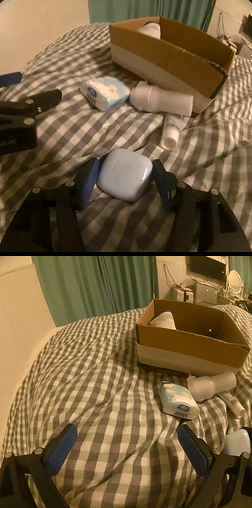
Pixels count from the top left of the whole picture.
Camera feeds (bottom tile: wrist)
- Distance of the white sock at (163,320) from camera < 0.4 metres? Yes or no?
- yes
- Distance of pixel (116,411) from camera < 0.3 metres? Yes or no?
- yes
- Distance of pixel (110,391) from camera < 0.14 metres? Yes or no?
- no
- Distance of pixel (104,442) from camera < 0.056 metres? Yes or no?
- no
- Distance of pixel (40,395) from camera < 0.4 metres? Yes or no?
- yes
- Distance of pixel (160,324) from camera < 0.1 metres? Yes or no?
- no
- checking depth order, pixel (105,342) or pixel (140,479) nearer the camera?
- pixel (140,479)
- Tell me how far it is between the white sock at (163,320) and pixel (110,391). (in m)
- 0.183 metres
